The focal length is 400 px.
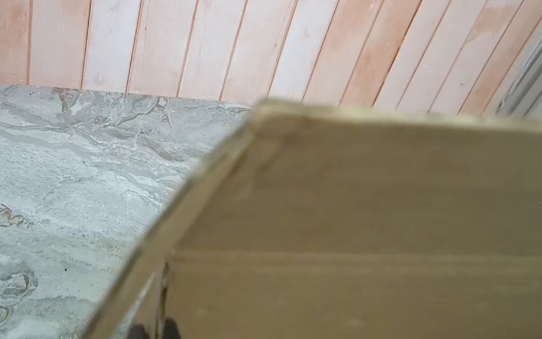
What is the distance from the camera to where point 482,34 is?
763 millimetres

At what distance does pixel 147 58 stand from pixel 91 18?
9.4 cm

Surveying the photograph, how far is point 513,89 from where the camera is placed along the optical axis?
2.841 feet

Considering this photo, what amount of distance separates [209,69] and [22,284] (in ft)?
1.263

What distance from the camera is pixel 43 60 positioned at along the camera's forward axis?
452mm

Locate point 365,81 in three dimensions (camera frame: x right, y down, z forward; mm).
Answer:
(142, -137, 713)

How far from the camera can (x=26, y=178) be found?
0.340 metres

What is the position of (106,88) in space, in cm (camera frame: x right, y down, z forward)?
(-22.9, -10.4, 51.3)

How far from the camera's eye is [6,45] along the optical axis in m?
0.420

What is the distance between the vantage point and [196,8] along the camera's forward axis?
0.513 m

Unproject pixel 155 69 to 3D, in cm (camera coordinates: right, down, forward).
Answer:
(-16.1, -13.1, 53.3)

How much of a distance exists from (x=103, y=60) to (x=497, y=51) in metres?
0.666

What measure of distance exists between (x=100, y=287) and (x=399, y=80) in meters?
0.601

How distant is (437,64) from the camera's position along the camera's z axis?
2.486ft

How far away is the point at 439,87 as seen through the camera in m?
0.792

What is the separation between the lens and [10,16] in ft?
1.330

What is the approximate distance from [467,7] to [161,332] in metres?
0.755
